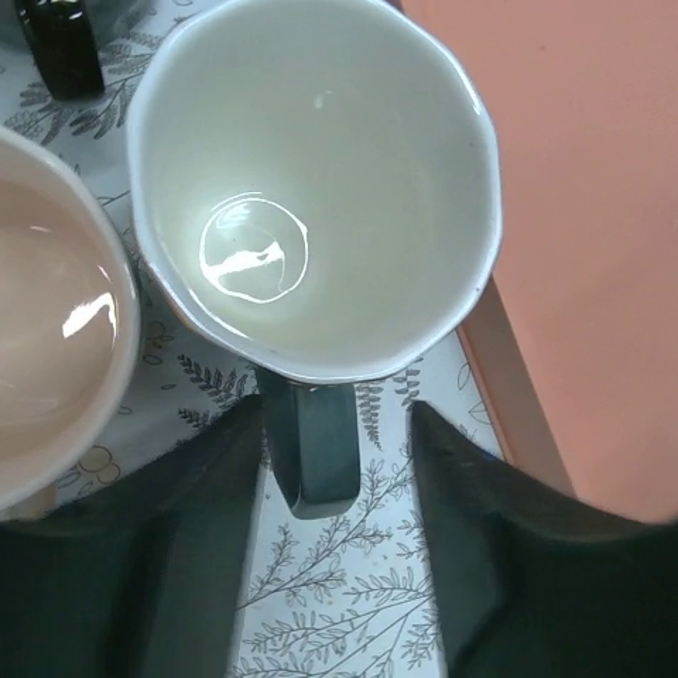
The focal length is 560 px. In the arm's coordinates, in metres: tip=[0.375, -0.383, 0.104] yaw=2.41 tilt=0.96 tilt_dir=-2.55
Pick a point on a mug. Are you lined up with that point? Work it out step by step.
Mug: at (312, 141)
Where the gripper would land if it went straight down: (335, 411)
Error right in the image ≈ -0.012 m
Error up in the image ≈ 0.066 m
Image right, in the arm's axes = (cos(yaw), sin(yaw)) = (cos(2.41), sin(2.41)) = (-0.744, 0.668)
Image up, in the arm's axes = (-sin(yaw), cos(yaw)) = (-0.668, -0.744)
Move = error right × image right + error up × image up = -0.012 × (-0.744, 0.668) + 0.066 × (-0.668, -0.744) = (-0.035, -0.057) m
Target = tip + move = (0.375, -0.383) + (-0.035, -0.057) = (0.340, -0.440) m
Length of the move = √((-0.035)² + (-0.057)²) = 0.067 m
Lined up (within 0.02 m)? 0.067 ≥ 0.02, so no
